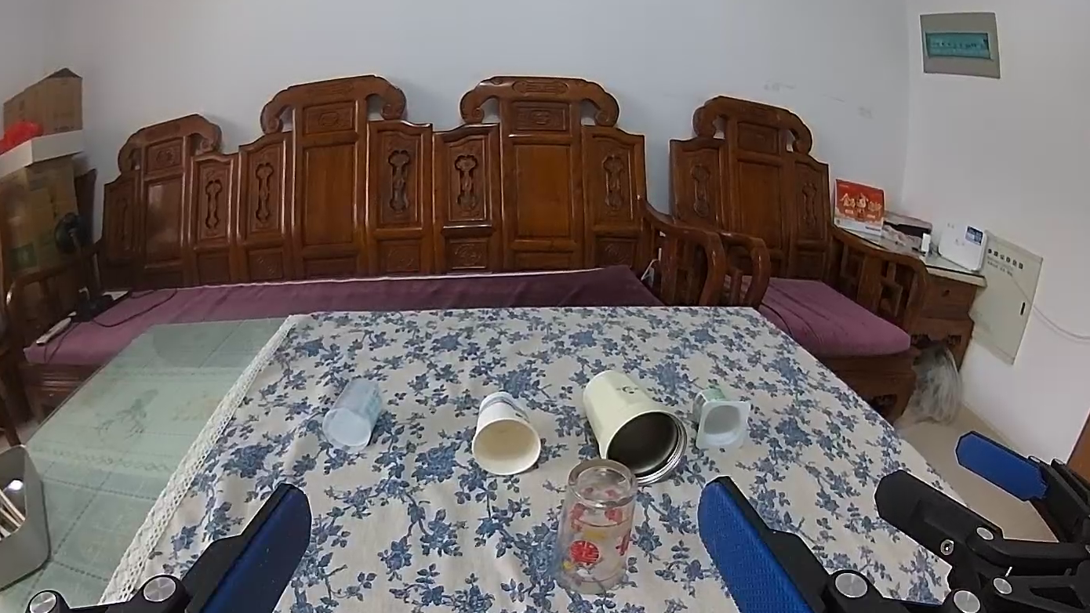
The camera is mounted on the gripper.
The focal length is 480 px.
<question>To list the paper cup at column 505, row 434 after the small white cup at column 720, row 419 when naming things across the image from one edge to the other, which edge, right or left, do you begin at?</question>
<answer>right</answer>
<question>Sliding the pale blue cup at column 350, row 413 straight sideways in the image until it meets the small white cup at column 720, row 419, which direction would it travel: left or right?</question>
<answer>right</answer>
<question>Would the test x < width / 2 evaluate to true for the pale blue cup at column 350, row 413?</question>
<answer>yes</answer>
